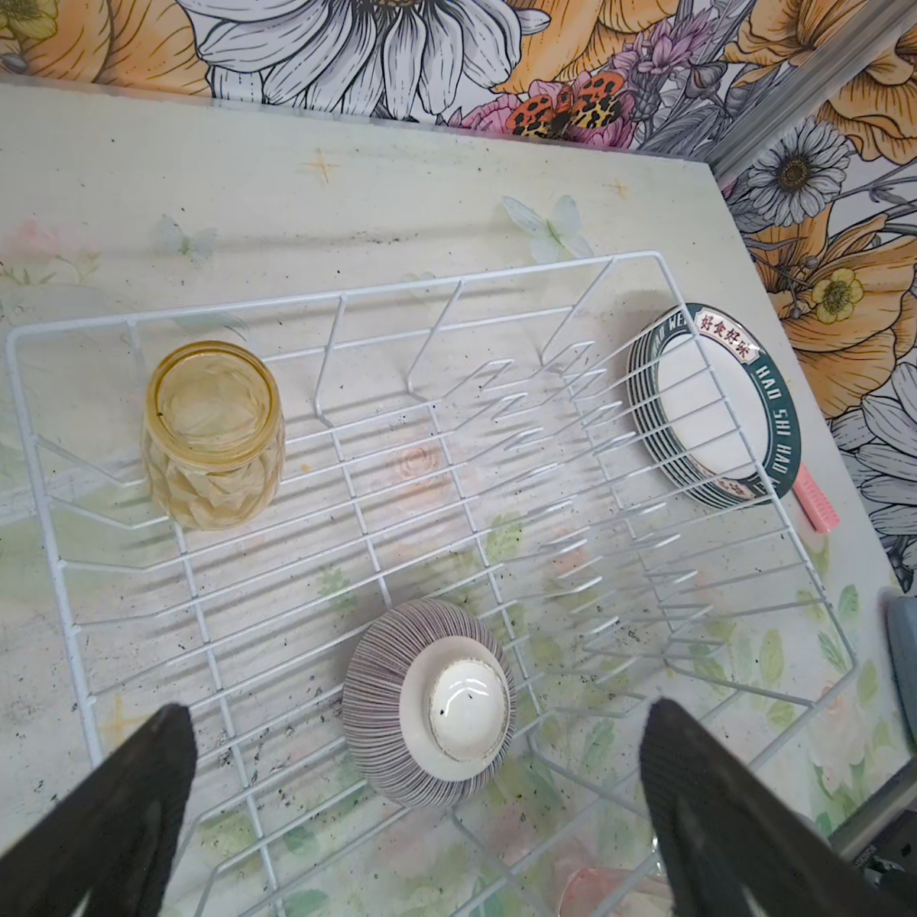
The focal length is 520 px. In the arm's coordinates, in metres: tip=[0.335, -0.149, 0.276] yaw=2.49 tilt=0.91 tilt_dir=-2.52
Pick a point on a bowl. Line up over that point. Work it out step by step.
Bowl: pixel (427, 682)
Spot straight below the gripper: (264, 690)
Error right in the picture: about 0.078 m
Error up in the picture: about 0.004 m
Picture right, in the arm's axes = (cos(yaw), sin(yaw)) = (cos(2.49), sin(2.49)) = (-0.795, 0.606)
Picture up, in the arm's axes = (-sin(yaw), cos(yaw)) = (-0.606, -0.795)
Move = error right * picture right + error up * picture up = 0.078 * (-0.795, 0.606) + 0.004 * (-0.606, -0.795) = (-0.064, 0.044) m
Target = tip + move = (0.335, -0.149) + (-0.064, 0.044) = (0.271, -0.105) m
Distance to move = sqrt((-0.064)^2 + 0.044^2) = 0.078 m
Lined up already (within 0.02 m)? 0.078 >= 0.02, so no
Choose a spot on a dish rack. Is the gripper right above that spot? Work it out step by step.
Dish rack: pixel (473, 482)
Spot straight below the gripper: (264, 690)
Error right in the picture: about 0.151 m
Error up in the picture: about 0.144 m
Picture right, in the arm's axes = (cos(yaw), sin(yaw)) = (cos(2.49), sin(2.49)) = (-0.795, 0.606)
Picture up, in the arm's axes = (-sin(yaw), cos(yaw)) = (-0.606, -0.795)
Move = error right * picture right + error up * picture up = 0.151 * (-0.795, 0.606) + 0.144 * (-0.606, -0.795) = (-0.207, -0.023) m
Target = tip + move = (0.335, -0.149) + (-0.207, -0.023) = (0.128, -0.172) m
Distance to move = sqrt((-0.207)^2 + (-0.023)^2) = 0.208 m
Lined up (within 0.02 m)? 0.208 >= 0.02, so no
